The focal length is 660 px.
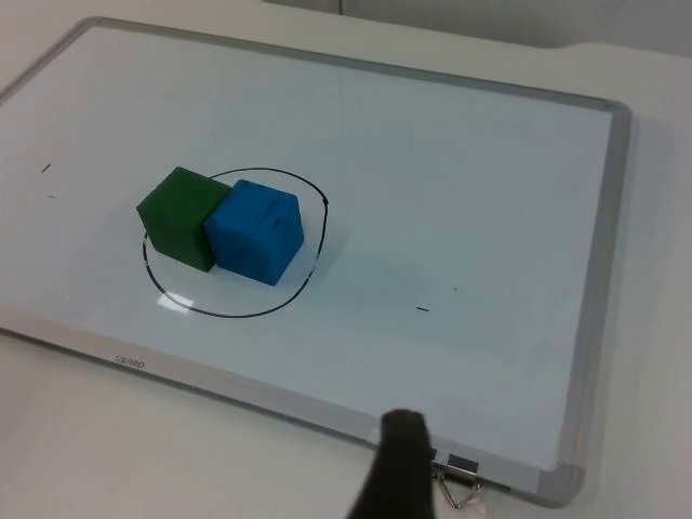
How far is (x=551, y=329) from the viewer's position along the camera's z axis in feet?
1.503

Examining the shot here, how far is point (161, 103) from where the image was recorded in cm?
64.8

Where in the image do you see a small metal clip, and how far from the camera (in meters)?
(456, 483), 0.397 meters

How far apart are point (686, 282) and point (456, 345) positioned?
0.180m

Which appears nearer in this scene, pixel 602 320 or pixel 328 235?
pixel 602 320

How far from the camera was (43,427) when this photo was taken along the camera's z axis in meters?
0.431

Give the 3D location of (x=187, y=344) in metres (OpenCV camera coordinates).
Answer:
(-0.110, 0.047, 0.463)

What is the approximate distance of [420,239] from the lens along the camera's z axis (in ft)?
1.695

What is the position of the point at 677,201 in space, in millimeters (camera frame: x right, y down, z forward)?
(268, -62, 537)

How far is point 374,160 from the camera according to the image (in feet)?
1.901

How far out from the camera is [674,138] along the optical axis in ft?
1.927

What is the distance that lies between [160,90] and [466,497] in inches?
19.24

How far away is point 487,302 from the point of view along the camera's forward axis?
1.559 feet

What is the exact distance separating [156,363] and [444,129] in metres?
0.329

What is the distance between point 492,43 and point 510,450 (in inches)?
18.20

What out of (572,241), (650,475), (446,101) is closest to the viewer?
(650,475)

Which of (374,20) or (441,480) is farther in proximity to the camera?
(374,20)

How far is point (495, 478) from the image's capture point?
0.392 metres
